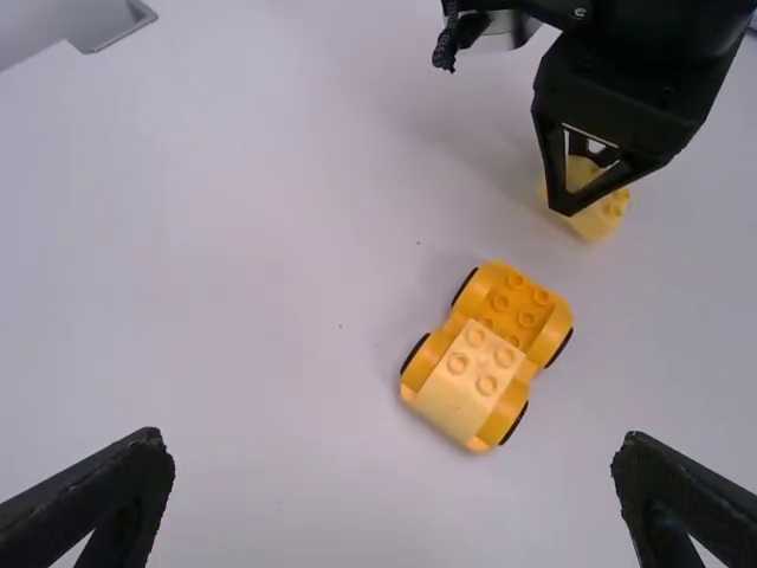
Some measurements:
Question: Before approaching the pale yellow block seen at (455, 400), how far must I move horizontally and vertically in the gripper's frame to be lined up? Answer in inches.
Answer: Shift 1.2in right and 2.6in down.

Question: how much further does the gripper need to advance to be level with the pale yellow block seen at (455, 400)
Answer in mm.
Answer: I'd say 97mm.

